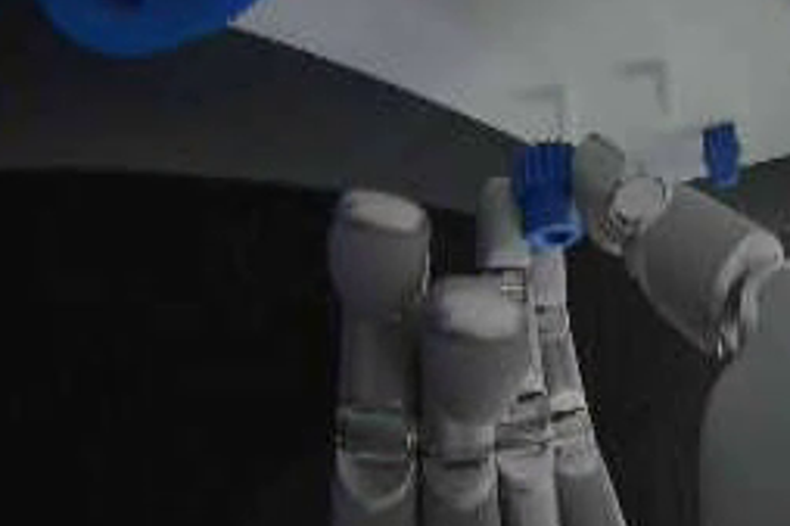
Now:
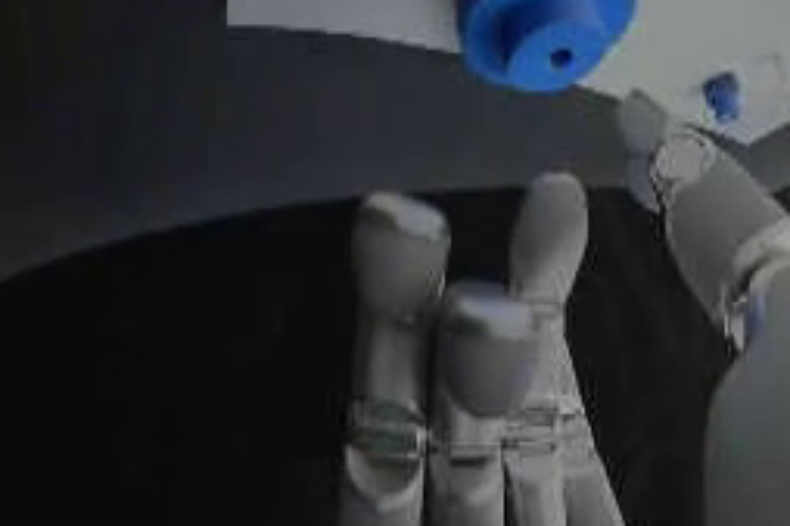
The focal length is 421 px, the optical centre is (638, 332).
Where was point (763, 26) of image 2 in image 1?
[630, 10]
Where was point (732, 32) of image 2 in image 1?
[572, 8]
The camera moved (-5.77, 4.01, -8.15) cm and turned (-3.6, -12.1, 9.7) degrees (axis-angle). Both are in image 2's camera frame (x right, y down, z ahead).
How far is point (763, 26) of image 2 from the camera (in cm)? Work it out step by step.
Same point in image 1: (630, 10)
Lens distortion: too large to triangulate
Depth ≈ 19.2 cm
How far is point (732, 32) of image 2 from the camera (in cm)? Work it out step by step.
Same point in image 1: (572, 8)
Lens distortion: too large to triangulate
Depth ≈ 19.1 cm
